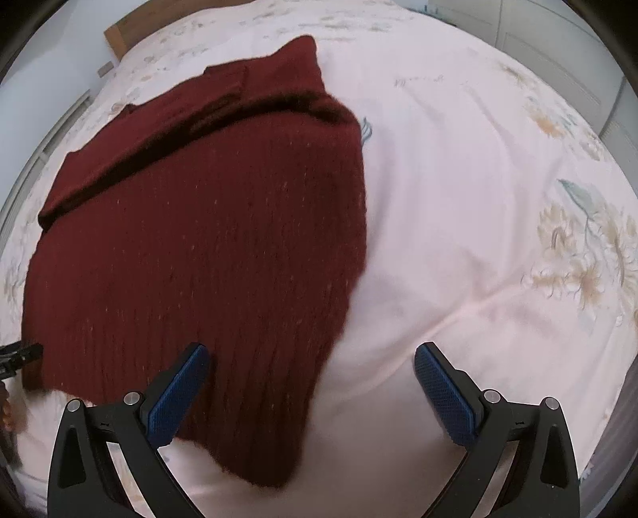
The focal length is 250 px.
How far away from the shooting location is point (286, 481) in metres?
0.087

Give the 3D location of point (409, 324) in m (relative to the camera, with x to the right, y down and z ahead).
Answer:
(0.045, 0.025, 0.109)

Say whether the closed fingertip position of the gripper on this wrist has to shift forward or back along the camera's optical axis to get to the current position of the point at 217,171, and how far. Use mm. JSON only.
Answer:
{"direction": "forward", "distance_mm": 27}

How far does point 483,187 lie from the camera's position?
0.432ft

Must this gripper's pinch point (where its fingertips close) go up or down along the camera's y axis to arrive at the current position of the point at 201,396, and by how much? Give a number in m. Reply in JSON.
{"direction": "down", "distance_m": 0.027}

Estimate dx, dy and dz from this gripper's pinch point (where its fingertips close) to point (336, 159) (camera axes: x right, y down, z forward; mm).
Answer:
(12, -106, 12)

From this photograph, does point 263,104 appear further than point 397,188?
Yes

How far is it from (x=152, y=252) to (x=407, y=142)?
194mm

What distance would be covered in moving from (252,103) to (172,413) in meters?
0.228

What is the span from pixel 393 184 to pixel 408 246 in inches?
1.70

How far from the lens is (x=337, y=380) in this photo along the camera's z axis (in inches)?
4.10

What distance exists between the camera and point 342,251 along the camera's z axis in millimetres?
120

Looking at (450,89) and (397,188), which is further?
(450,89)

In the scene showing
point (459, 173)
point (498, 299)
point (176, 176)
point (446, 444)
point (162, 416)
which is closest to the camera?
point (162, 416)

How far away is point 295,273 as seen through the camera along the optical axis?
0.119m

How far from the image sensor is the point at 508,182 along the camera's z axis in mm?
131

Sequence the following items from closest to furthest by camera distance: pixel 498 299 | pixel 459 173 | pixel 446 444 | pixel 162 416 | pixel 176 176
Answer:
1. pixel 162 416
2. pixel 446 444
3. pixel 498 299
4. pixel 459 173
5. pixel 176 176

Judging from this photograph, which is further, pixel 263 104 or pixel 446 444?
pixel 263 104

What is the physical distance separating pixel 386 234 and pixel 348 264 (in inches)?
1.20

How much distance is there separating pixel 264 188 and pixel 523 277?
16.7cm

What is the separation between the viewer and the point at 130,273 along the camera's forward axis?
0.445 ft

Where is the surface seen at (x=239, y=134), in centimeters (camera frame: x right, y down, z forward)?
(-6.2, -11.2, 17.1)

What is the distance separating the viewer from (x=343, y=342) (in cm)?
11.1

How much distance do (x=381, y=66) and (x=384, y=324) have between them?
0.964ft

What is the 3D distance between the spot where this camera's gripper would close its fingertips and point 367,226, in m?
0.067

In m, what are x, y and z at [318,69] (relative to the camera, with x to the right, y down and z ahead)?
(0.004, -0.206, 0.188)

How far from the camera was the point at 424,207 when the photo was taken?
0.429ft
